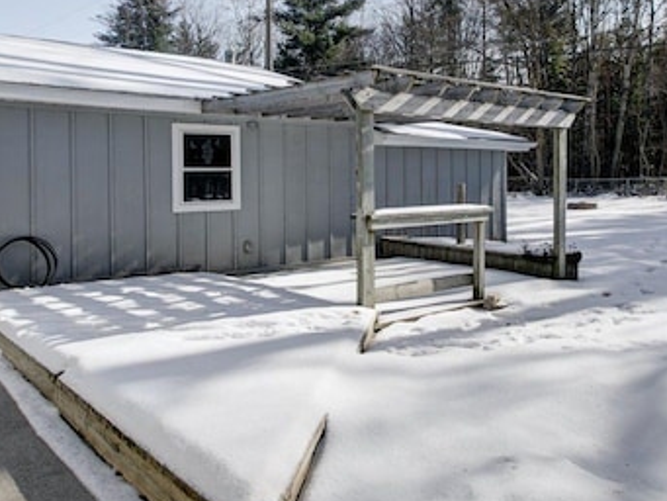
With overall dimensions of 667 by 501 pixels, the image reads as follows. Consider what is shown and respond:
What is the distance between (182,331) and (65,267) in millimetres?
2494

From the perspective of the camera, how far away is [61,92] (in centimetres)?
554

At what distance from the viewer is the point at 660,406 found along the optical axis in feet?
10.7

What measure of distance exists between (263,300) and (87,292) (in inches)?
60.8

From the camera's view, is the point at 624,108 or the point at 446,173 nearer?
the point at 446,173

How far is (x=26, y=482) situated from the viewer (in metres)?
2.92

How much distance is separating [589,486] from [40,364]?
3.02m

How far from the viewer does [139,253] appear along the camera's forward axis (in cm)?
657

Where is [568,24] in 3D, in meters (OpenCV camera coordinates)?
(10.08, -9.66, 25.14)

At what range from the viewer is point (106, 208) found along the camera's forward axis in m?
6.29

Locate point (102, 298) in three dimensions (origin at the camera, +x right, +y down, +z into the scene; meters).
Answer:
(-1.89, 0.37, 5.37)

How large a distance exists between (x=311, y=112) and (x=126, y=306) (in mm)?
3137

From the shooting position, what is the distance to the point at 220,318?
465cm

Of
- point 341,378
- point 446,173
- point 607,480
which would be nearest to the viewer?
point 607,480

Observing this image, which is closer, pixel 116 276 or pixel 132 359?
pixel 132 359

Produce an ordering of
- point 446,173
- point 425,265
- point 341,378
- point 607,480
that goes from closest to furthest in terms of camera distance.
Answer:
point 607,480, point 341,378, point 425,265, point 446,173

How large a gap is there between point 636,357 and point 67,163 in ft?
16.7

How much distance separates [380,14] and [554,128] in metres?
23.9

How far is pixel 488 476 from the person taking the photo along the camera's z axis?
2.59m

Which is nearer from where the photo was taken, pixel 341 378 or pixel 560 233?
pixel 341 378

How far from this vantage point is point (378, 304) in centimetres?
556

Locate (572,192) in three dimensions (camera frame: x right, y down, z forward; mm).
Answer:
(9538, -2312, 24231)

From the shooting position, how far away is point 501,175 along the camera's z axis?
10.3 m
